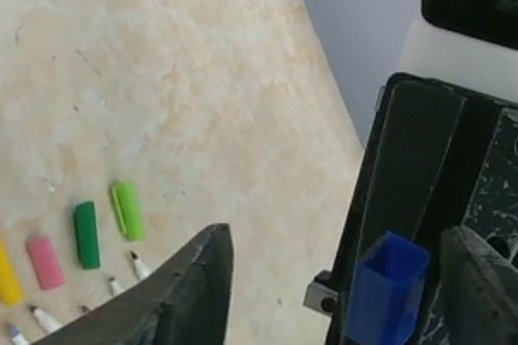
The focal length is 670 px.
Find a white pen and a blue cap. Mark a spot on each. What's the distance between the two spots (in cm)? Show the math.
White pen: pixel (42, 316), depth ≈ 37.7 cm
Blue cap: pixel (388, 278), depth ≈ 14.5 cm
Difference in the image plane ≈ 18.9 cm
Depth difference = 37.7 − 14.5 = 23.2 cm
Distance = √(difference in the image plane² + depth difference²) = √(18.9² + 23.2²) = 29.9 cm
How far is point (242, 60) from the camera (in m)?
0.643
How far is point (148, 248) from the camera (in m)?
0.471
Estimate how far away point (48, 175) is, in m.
0.413
